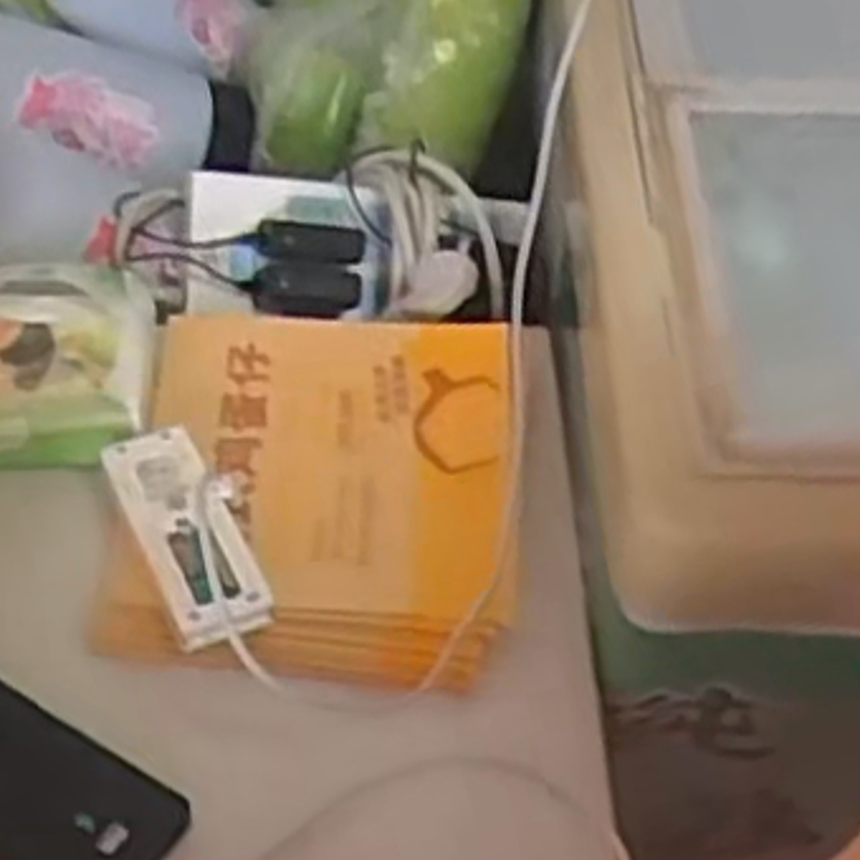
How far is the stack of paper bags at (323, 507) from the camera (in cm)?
75.8
